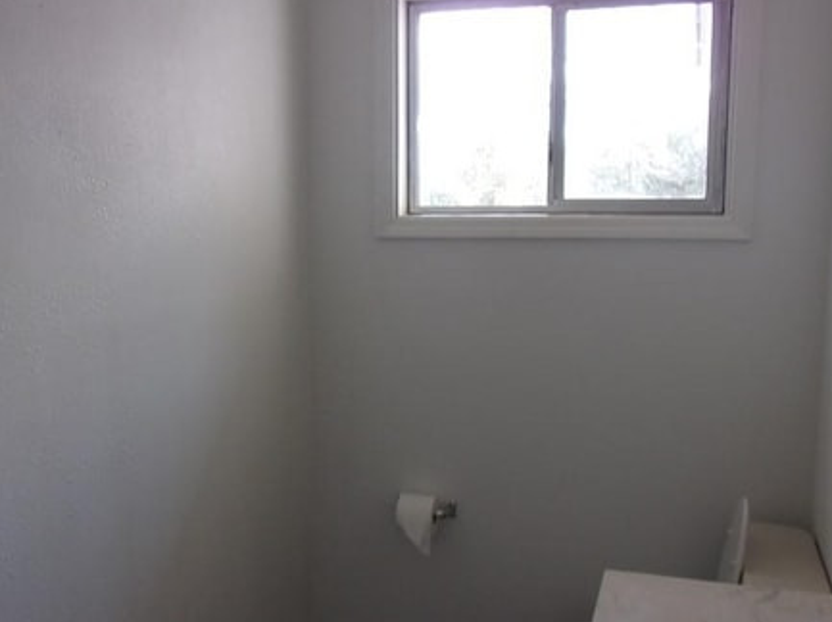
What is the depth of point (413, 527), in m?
2.610
